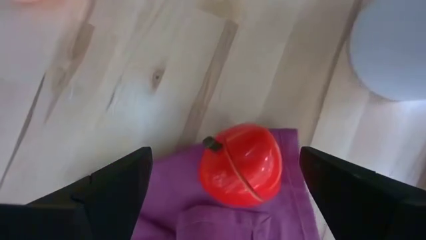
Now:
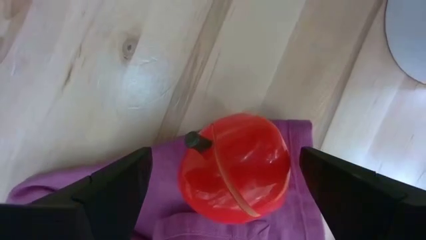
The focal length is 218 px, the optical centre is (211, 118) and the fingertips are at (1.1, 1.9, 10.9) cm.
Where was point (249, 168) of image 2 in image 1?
[250, 163]
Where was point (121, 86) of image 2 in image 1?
[151, 106]
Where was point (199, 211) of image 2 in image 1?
[214, 197]
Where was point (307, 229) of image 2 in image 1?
[301, 219]
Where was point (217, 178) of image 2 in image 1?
[228, 170]
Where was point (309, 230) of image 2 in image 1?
[304, 220]
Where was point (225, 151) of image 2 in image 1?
[233, 150]
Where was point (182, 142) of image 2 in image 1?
[201, 145]
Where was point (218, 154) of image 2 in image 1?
[228, 152]
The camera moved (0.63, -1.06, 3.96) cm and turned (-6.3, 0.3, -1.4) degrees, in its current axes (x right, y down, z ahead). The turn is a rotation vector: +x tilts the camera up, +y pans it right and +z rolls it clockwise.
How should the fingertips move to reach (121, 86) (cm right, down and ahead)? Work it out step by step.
In image 1: (151, 106)
Lens distortion: small
Corrected for the turn = (151, 106) rotated by (6.3, -0.3, 1.4) degrees = (150, 80)
Shift in x = 150 − 121 = 29 px
Pixels from centre = 150 − 211 = -61 px
Depth = (focal length × move right − pixels from centre × move ahead) / shift = (218 × 0.63 − (-61) × 3.96) / 29 = (137.34 − (-241.56)) / 29 = 378.9 / 29 = 13.1 cm
Right of the camera = (x − centre x) × depth / focal length = (121 − 211) × 13.1 / 218 = -5.4 cm
Down from the camera = (y − centre y) × depth / focal length = (86 − 118) × 13.1 / 218 = -1.9 cm
From the fingertips = (right, down, depth) − fingertips = (-5.4, -1.9, 13.1) − (1.1, 1.9, 10.9) = (-6.5, -3.8, 2.2) cm
If I closed now, would that point be between the fingertips? no
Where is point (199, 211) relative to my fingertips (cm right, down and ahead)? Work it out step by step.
In image 1: (214, 197)
Lens distortion: small
Corrected for the turn = (214, 197) rotated by (6.3, -0.3, 1.4) degrees = (211, 171)
Shift in y = 171 − 211 = -40 px
Pixels from centre = 171 − 118 = 53 px
Depth = (focal length × move down − pixels from centre × move ahead) / shift = (218 × (-1.06) − 53 × 3.96) / (-40) = (-231.08 − 209.88) / (-40) = -440.96 / (-40) = 11.0 cm
Right of the camera = (x − centre x) × depth / focal length = (199 − 211) × 11.0 / 218 = -0.6 cm
Down from the camera = (y − centre y) × depth / focal length = (211 − 118) × 11.0 / 218 = 4.7 cm
From the fingertips = (right, down, depth) − fingertips = (-0.6, 4.7, 11.0) − (1.1, 1.9, 10.9) = (-1.7, 2.8, 0.1) cm
If I closed now, would that point be between the fingertips? no
